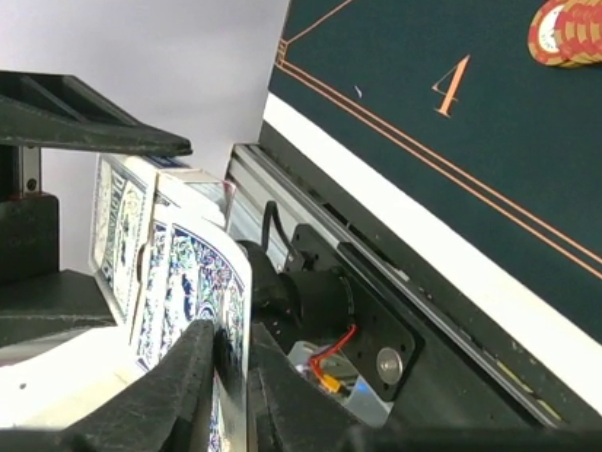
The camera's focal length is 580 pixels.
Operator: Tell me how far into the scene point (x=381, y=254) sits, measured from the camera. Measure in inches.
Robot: The camera is 19.9 inches from point (x=381, y=254).
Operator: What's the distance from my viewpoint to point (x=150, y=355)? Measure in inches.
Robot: 7.2 inches.
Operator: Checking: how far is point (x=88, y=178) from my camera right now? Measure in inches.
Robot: 26.5 inches.
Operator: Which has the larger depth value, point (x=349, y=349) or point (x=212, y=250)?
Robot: The farther one is point (x=349, y=349).
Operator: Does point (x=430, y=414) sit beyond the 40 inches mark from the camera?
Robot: no
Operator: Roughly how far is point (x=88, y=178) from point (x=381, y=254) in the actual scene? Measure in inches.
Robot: Best guess: 14.7 inches.
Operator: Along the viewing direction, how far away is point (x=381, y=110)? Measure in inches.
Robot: Maybe 19.8 inches.
